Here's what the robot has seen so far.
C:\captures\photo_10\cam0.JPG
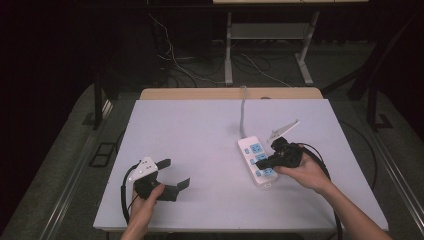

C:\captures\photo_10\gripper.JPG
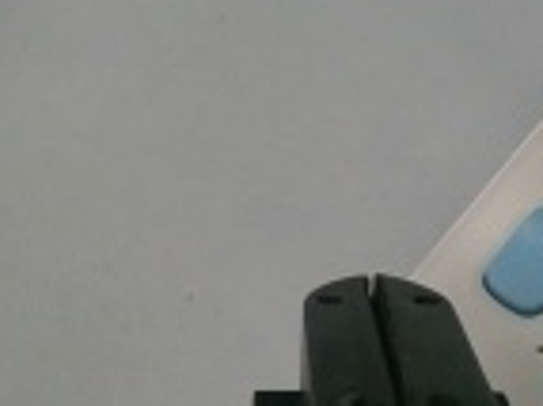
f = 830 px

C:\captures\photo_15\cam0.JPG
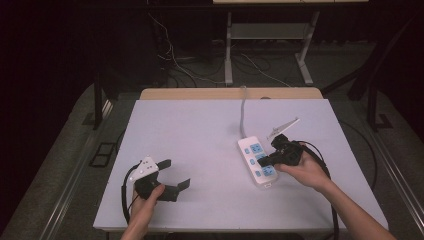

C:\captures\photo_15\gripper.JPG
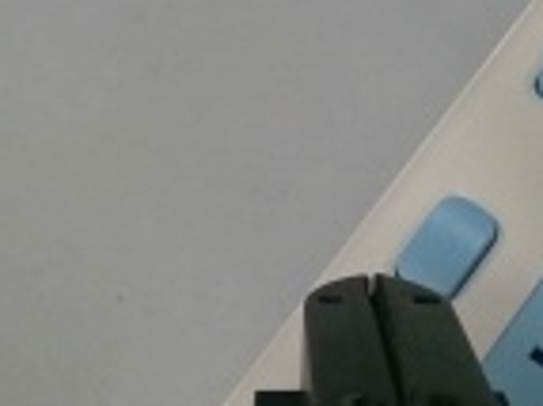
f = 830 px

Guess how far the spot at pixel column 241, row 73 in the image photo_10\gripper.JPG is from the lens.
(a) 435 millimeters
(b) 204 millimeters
(b)
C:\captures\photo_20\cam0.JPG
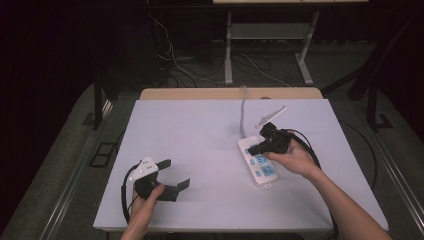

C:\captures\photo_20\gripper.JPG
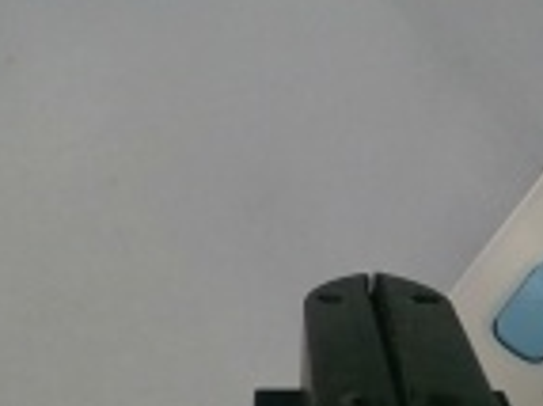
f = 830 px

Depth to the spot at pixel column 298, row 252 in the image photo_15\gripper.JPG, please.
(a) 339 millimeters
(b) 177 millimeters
(b)
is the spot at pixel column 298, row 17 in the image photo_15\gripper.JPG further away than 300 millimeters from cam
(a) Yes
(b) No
(b)
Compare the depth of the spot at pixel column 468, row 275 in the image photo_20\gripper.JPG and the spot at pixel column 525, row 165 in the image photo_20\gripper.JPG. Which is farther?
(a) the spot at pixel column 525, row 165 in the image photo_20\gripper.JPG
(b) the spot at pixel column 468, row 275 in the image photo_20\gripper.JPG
(a)
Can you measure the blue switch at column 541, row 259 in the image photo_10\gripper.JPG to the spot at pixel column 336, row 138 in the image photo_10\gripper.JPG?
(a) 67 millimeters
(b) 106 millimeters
(a)
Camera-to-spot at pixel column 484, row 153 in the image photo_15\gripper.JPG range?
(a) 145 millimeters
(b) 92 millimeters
(a)
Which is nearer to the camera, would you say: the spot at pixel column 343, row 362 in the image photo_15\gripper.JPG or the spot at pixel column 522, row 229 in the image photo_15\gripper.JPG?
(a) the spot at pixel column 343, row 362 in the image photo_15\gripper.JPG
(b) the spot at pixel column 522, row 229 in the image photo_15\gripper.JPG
(a)
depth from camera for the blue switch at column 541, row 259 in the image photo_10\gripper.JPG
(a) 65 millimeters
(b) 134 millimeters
(b)
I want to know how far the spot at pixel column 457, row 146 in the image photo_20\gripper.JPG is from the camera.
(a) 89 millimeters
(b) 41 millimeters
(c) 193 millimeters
(c)
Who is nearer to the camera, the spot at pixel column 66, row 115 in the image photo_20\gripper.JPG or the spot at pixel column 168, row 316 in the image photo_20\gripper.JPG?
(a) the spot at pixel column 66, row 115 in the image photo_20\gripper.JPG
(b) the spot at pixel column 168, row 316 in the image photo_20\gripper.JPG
(b)
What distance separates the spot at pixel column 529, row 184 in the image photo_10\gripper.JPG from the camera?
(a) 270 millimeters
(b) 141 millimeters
(b)
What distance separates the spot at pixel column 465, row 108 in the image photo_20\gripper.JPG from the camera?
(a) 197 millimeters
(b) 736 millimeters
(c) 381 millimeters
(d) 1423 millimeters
(a)
